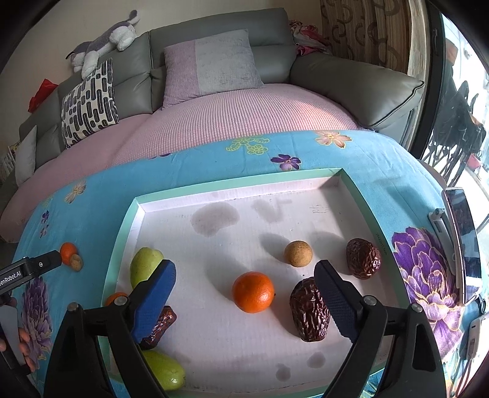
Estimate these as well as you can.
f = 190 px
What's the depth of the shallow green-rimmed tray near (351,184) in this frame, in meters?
0.207 meters
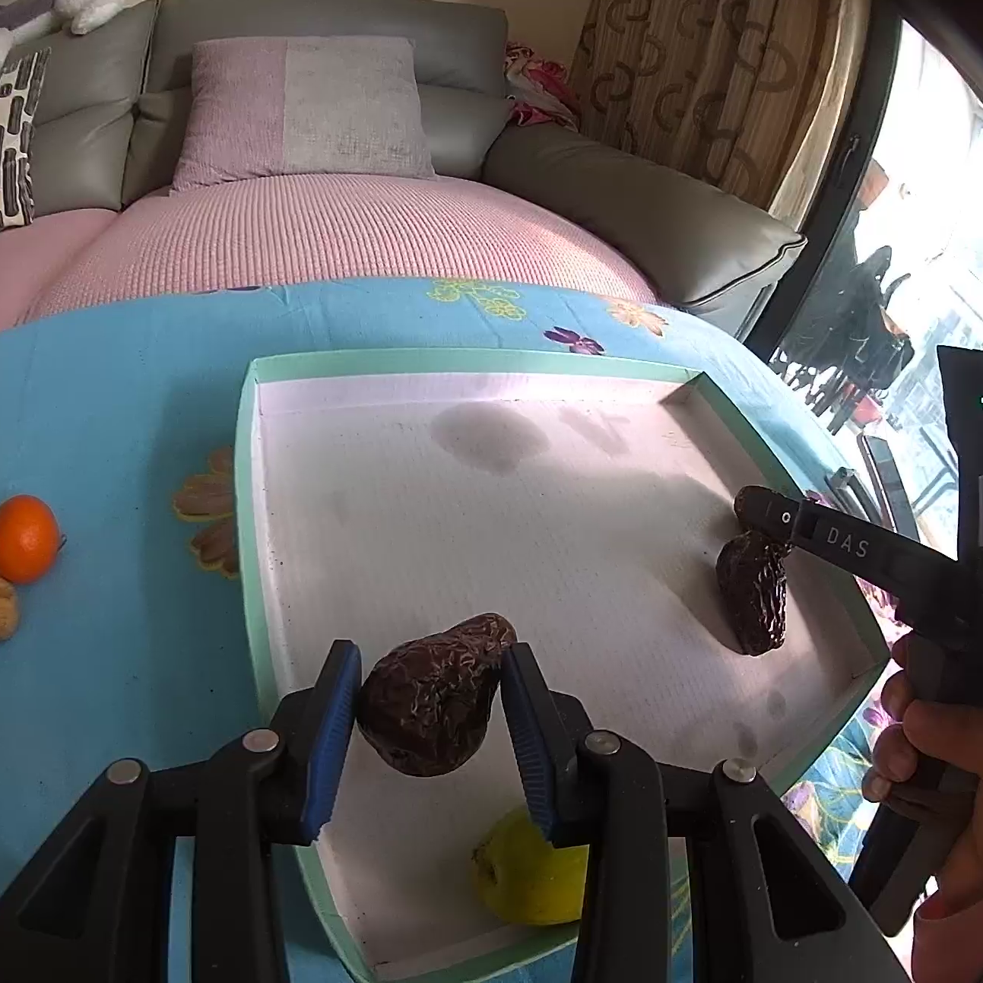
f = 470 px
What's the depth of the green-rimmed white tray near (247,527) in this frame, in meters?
0.139 meters
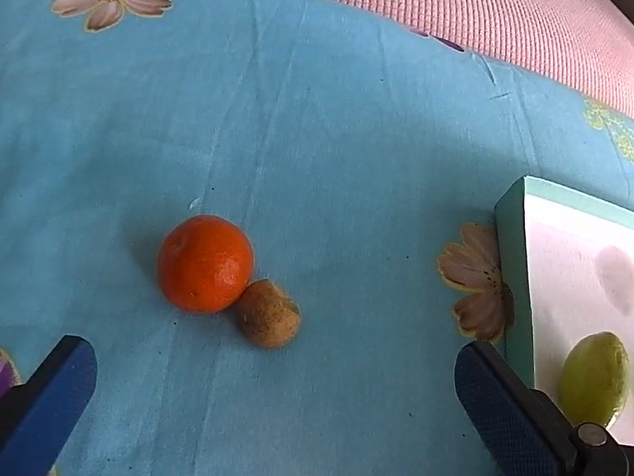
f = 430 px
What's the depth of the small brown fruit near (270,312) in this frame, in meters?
0.161 meters
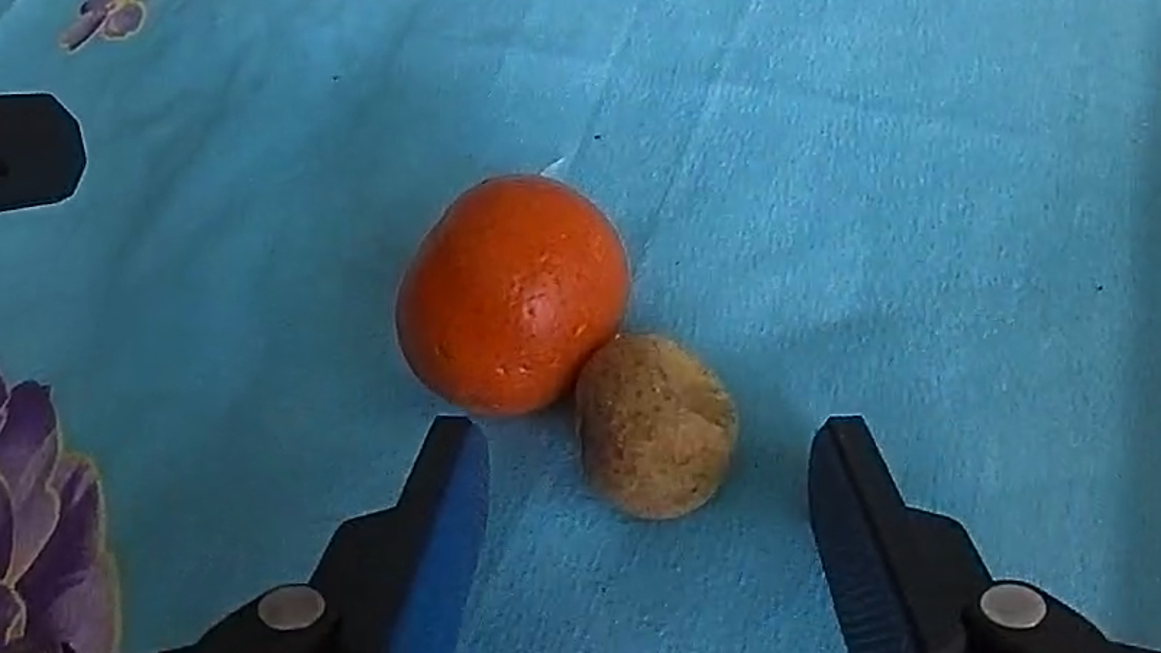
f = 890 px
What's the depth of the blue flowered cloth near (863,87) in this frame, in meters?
0.172 meters
